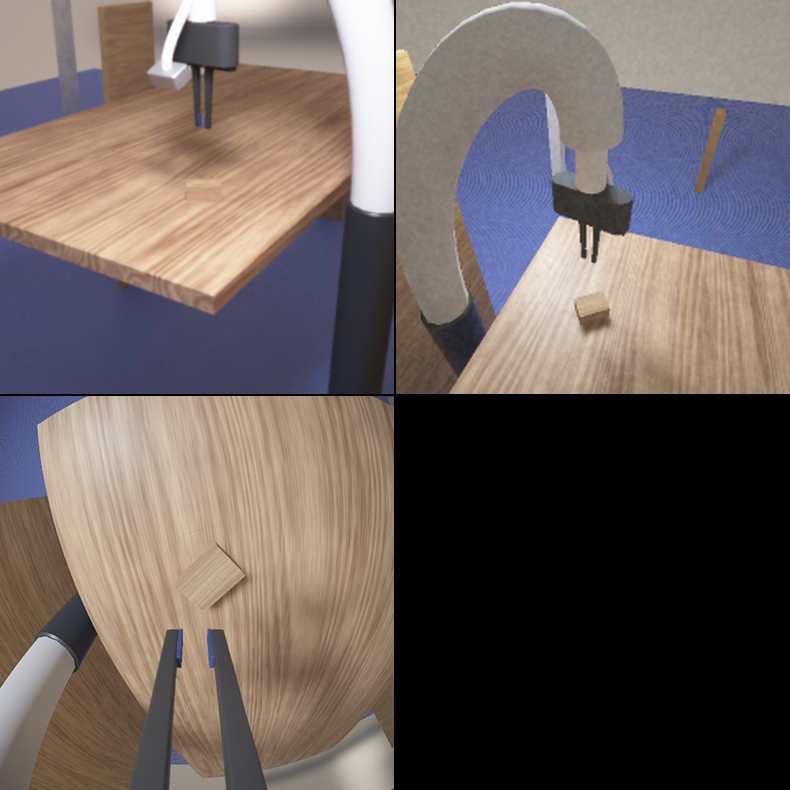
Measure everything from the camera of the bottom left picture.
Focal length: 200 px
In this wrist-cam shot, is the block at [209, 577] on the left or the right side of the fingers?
right

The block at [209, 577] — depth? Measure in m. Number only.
0.189

